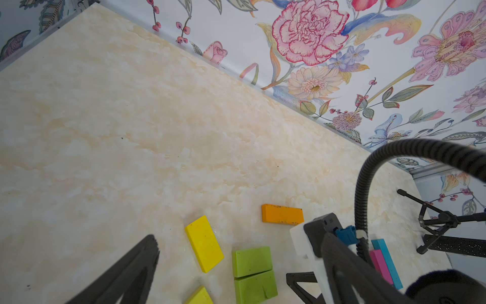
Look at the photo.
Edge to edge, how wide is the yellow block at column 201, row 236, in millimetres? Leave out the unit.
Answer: 32
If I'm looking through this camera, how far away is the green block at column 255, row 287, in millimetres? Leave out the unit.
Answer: 236
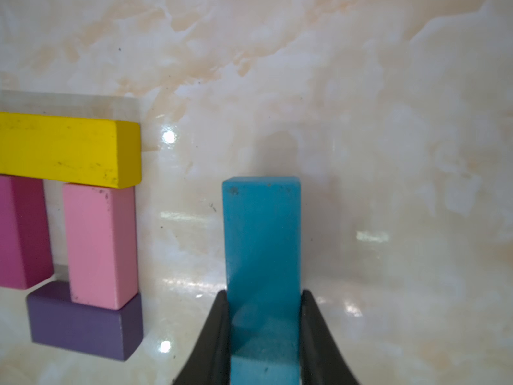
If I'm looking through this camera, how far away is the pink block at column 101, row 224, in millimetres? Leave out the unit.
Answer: 106
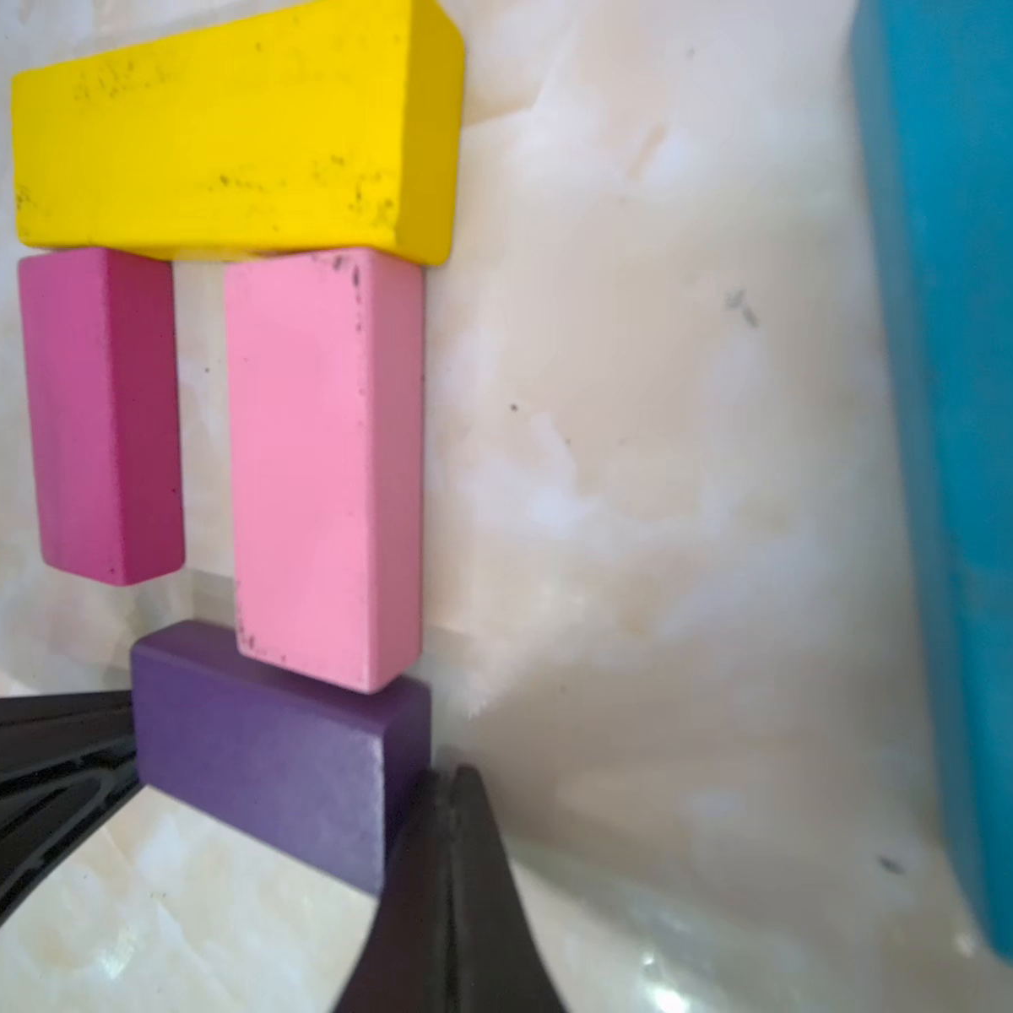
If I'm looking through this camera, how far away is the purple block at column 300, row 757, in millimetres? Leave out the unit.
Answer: 89
